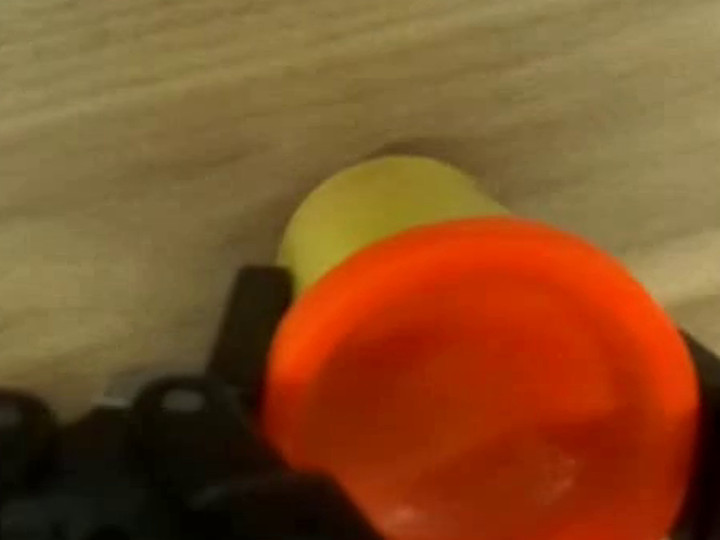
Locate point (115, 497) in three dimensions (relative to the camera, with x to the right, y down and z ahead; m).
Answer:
(-0.024, 0.022, 0.115)

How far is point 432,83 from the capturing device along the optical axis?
0.187m

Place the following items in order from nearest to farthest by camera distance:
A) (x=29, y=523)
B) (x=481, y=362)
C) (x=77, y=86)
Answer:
1. (x=29, y=523)
2. (x=481, y=362)
3. (x=77, y=86)

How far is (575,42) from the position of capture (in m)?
0.188

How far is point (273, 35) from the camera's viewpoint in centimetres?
18.0

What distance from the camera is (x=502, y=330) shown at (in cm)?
14.1

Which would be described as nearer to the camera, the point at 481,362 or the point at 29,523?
the point at 29,523

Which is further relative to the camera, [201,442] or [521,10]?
[521,10]

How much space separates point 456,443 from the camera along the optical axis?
14.5cm

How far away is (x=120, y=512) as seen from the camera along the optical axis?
0.115 metres

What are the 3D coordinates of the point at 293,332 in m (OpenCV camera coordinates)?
(-0.008, 0.007, 0.139)

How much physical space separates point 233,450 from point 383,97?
8.6 centimetres

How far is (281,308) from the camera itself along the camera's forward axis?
0.162 meters

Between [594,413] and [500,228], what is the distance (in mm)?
25

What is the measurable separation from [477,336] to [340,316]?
0.054 ft

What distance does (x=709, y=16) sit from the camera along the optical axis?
189mm

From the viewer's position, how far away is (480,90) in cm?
18.9

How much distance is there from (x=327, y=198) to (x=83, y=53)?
0.145 ft

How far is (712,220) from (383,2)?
0.221 ft

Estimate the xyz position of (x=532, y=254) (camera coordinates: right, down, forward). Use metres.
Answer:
(0.020, -0.002, 0.139)

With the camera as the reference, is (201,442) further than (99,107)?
No

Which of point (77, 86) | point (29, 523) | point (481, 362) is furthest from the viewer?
point (77, 86)

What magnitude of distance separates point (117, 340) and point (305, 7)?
6.5cm
